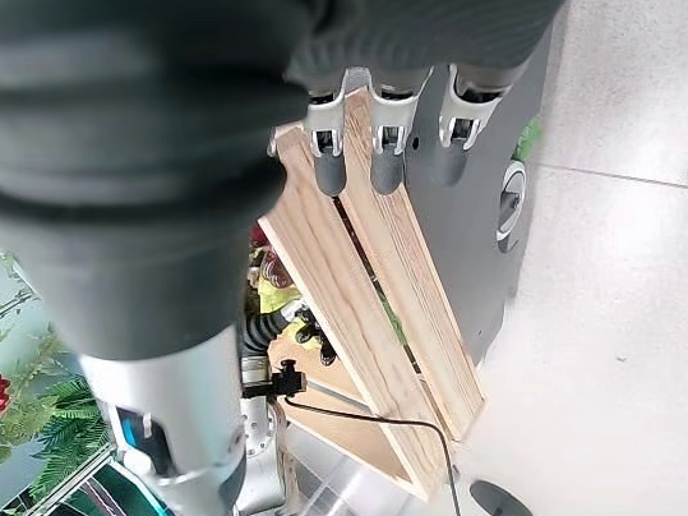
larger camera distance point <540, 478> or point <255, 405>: point <540, 478>
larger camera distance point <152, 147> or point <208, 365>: point <208, 365>
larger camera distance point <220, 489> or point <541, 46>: point <541, 46>
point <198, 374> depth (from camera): 7.3 cm
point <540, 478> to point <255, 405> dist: 120.9 cm
